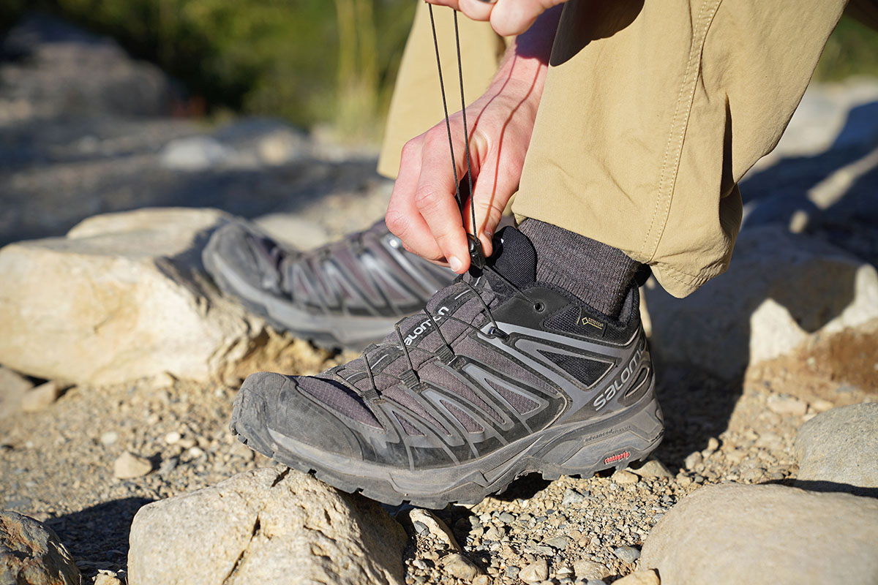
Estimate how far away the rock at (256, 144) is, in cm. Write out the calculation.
Edge pixels: (214, 136), (310, 141)
Actual size parallel to the image plane ≈ 22.0 cm
Apparent size = √((310 − 214)² + (141 − 136)²) = 96 px
Focal length ≈ 1230 px
Depth = focal length × actual size / apparent size = 1230 × 22.0 / 96 = 281.9 cm
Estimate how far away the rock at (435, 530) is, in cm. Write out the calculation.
Edge pixels: (408, 514), (461, 549)
Actual size parallel to the image plane ≈ 4.1 cm
Apparent size = √((461 − 408)² + (549 − 514)²) = 64 px
Depth = focal length × actual size / apparent size = 1230 × 4.1 / 64 = 78.8 cm
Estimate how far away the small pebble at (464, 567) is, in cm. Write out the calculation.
Edge pixels: (443, 557), (476, 576)
Actual size parallel to the image plane ≈ 2.4 cm
Apparent size = √((476 − 443)² + (576 − 557)²) = 38 px
Depth = focal length × actual size / apparent size = 1230 × 2.4 / 38 = 77.7 cm
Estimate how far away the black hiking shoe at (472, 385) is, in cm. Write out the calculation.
Edge pixels: (230, 426), (643, 328)
Actual size parallel to the image plane ≈ 28.7 cm
Apparent size = √((643 − 230)² + (426 − 328)²) = 424 px
Depth = focal length × actual size / apparent size = 1230 × 28.7 / 424 = 83.3 cm
